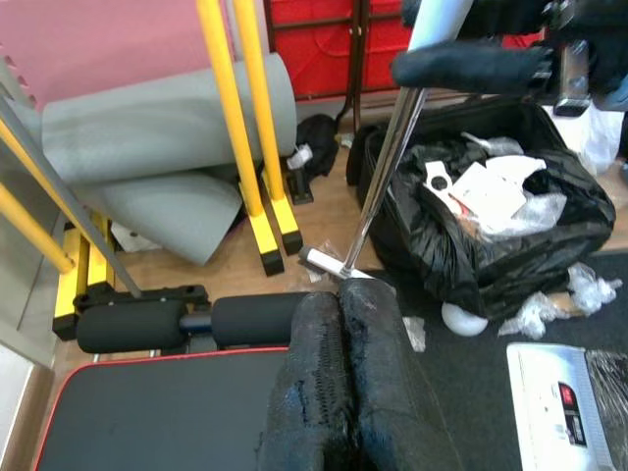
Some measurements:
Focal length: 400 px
Query: Report the depth value at the spot at (x=240, y=63). Report lengths in m. No need to be exact. Digits only.
Result: 0.83
Query: Is it the spot at (x=553, y=444) or the spot at (x=55, y=287) that's farther from the camera?
Result: spot at (x=55, y=287)
Query: what depth is the spot at (x=336, y=410) at
Report lengths in m. No need to be exact. Digits only.
Result: 0.06
